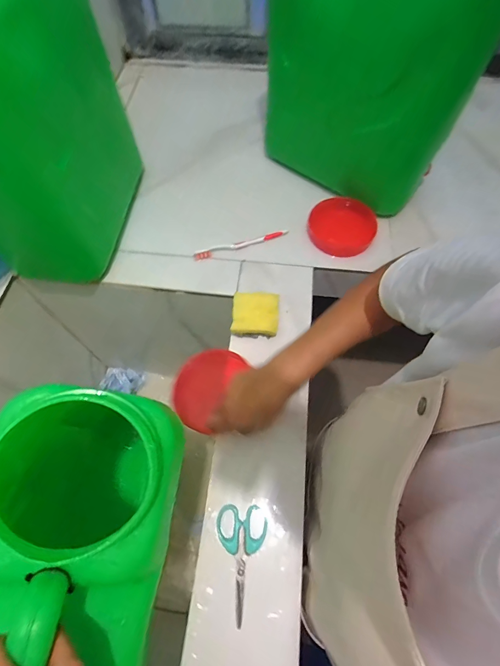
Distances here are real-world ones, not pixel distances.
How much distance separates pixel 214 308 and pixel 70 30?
41.7 centimetres

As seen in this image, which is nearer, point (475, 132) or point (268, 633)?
point (268, 633)

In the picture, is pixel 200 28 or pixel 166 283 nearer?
pixel 166 283

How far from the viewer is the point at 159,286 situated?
58.6cm

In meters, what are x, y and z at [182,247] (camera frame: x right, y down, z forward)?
(-0.169, -0.214, 0.845)

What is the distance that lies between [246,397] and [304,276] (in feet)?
0.906

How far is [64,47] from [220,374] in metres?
0.472

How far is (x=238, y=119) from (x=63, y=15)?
0.622 meters

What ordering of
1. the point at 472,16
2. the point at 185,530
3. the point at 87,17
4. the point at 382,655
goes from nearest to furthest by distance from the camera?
the point at 382,655 → the point at 87,17 → the point at 472,16 → the point at 185,530

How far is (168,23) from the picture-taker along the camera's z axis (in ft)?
2.623

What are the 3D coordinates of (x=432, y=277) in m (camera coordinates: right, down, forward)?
(0.147, -0.044, 0.273)

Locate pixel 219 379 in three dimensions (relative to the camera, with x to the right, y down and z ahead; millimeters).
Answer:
(-46, 70, 513)

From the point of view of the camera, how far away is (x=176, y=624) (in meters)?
0.674

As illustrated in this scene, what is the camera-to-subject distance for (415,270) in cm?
29.5

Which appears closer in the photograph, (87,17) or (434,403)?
(434,403)

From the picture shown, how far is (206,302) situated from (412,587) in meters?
0.475

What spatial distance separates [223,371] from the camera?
51.2cm

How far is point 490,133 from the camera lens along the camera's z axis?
906 mm

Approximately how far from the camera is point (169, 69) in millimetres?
879

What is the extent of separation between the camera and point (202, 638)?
0.386 m

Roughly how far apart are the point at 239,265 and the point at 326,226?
0.569ft

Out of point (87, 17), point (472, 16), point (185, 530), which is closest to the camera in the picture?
point (87, 17)

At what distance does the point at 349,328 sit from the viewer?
1.285 feet
